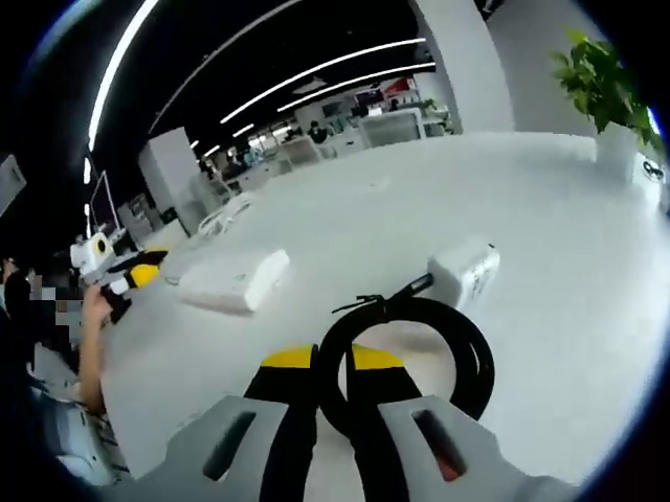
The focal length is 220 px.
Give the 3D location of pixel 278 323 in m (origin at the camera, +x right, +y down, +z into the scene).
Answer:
(-0.056, 0.073, 0.212)

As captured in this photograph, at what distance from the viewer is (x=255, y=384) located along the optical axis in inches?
2.79

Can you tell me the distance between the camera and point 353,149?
208.9 cm

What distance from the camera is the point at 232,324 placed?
23.3 centimetres

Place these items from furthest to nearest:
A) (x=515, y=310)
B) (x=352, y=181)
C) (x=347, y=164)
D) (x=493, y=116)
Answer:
(x=493, y=116)
(x=347, y=164)
(x=352, y=181)
(x=515, y=310)

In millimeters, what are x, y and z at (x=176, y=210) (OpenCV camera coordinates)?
(-3139, -813, 3568)

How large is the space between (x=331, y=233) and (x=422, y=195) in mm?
170

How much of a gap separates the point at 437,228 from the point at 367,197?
0.18 meters

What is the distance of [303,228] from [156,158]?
473.6 cm

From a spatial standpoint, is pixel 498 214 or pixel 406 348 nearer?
pixel 406 348

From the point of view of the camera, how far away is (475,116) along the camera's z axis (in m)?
1.73

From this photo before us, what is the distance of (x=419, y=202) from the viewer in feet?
1.10

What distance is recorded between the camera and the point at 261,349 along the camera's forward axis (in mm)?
186

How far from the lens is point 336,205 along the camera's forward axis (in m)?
0.43

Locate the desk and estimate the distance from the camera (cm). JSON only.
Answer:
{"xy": [344, 199], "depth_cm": 43.9}

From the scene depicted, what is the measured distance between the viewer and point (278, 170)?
8.319 ft

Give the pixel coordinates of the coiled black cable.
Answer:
(419, 350)

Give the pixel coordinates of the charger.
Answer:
[464,272]

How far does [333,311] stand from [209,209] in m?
3.91

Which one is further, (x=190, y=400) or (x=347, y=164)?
(x=347, y=164)
